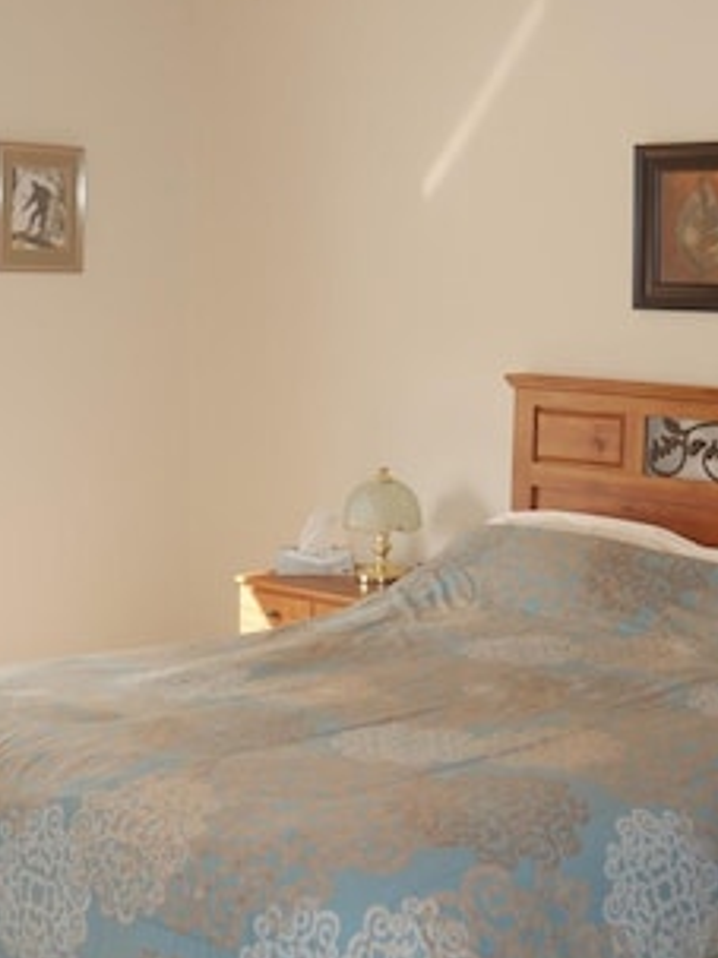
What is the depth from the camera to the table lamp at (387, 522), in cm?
491.4
